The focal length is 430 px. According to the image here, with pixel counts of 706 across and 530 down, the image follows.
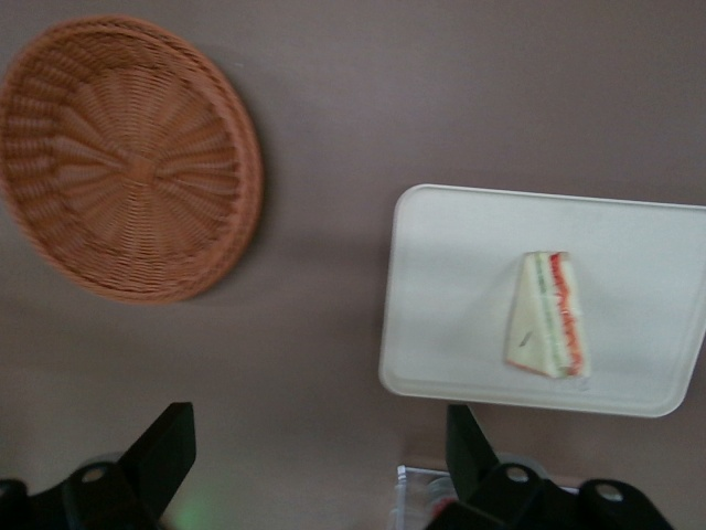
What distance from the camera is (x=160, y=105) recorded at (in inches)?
18.23

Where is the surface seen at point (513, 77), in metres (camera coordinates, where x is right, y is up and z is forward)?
(0.166, 0.203, 0.448)

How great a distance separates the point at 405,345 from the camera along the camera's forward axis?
536 mm

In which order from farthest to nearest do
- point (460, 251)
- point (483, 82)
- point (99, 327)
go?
1. point (99, 327)
2. point (460, 251)
3. point (483, 82)

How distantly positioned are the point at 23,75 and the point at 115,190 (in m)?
0.133

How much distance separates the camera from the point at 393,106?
463 mm

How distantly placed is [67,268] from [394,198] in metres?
0.379

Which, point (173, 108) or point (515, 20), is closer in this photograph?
point (515, 20)

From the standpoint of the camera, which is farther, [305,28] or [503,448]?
[503,448]

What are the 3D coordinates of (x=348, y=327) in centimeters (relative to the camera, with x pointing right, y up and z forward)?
(-1.0, -7.1, 53.6)

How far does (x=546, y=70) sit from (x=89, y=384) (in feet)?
2.248

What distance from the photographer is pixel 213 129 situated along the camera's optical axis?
46.6 cm

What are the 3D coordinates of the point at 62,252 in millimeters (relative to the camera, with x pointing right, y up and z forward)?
(-336, 21, 486)

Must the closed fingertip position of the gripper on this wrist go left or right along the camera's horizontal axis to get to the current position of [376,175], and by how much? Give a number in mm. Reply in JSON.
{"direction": "right", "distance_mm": 36}

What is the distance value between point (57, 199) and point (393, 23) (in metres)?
0.426

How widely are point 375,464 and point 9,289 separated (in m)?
0.535

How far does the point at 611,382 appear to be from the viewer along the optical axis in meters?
0.533

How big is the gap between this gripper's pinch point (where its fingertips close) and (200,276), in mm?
350

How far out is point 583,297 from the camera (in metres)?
0.506

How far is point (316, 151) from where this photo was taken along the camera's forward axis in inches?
18.91

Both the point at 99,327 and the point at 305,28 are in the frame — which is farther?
the point at 99,327

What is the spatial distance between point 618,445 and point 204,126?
64.5cm

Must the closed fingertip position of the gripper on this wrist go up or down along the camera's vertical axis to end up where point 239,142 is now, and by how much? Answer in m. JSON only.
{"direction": "up", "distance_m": 0.179}

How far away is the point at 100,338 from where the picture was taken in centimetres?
56.2

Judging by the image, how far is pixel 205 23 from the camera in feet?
1.481

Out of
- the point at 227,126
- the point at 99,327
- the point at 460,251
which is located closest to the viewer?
the point at 227,126

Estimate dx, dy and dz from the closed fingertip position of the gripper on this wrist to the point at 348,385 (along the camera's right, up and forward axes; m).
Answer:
(0.002, -0.098, 0.394)
